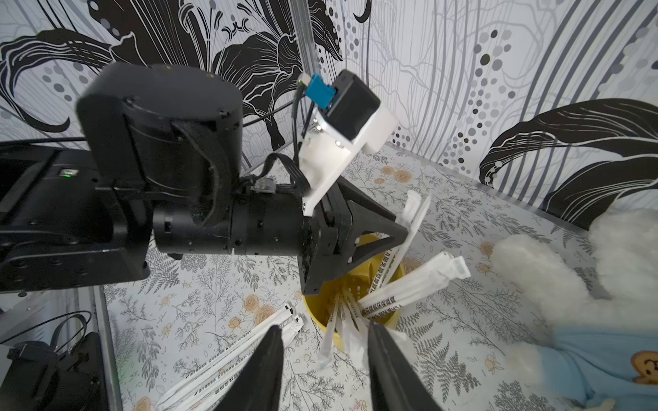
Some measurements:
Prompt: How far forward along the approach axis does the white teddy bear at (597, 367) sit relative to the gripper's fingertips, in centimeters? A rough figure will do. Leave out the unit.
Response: 9

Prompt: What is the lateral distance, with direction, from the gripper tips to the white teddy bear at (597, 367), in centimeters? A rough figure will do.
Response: 29 to the right

